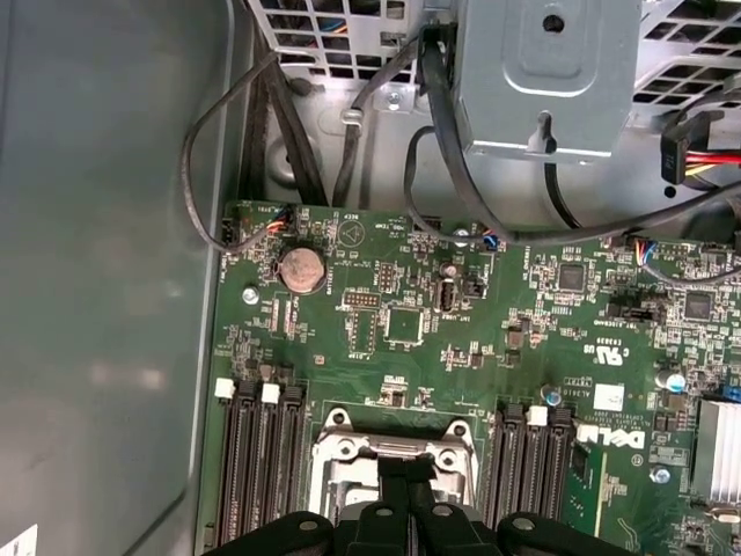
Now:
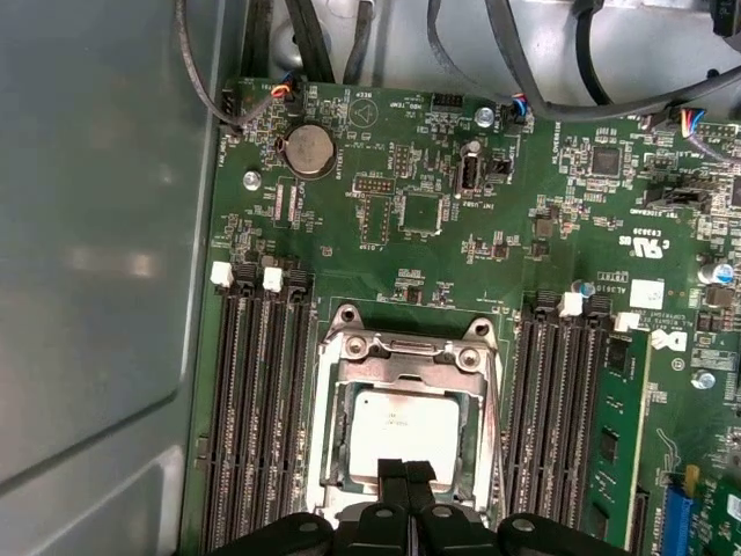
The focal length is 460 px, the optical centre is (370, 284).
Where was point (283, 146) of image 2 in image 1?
[278, 268]
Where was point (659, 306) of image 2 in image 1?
[620, 408]
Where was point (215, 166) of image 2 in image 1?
[217, 281]
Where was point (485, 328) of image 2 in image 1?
[463, 428]
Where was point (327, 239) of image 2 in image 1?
[319, 348]
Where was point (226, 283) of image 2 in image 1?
[228, 396]
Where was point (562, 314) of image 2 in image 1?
[529, 423]
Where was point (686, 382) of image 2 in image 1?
[644, 477]
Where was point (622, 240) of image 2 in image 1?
[586, 348]
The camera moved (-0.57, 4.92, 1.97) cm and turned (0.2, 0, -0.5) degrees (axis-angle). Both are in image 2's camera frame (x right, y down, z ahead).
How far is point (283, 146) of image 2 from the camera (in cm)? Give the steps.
In image 1: (278, 268)
Lens distortion: small
Corrected for the turn = (278, 268) rotated by (-0.2, 0, 0.5) degrees = (278, 269)
Parallax in y = 269 - 146 = 123 px
Pixels from centre = 269 - 284 = -15 px
Depth = (focal length * move down - pixels from centre * move ahead) / parallax = (460 * 4.92 - (-15) * 1.97) / 123 = (2263.2 - (-29.55)) / 123 = 2292.75 / 123 = 18.6 cm
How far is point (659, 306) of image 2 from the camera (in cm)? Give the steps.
In image 1: (620, 408)
Lens distortion: small
Corrected for the turn = (620, 408) rotated by (-0.2, 0, 0.5) degrees = (619, 412)
Parallax in y = 412 - 306 = 106 px
Pixels from centre = 412 - 284 = 128 px
Depth = (focal length * move down - pixels from centre * move ahead) / parallax = (460 * 4.92 - 128 * 1.97) / 106 = (2263.2 - 252.16) / 106 = 2011.04 / 106 = 19.0 cm
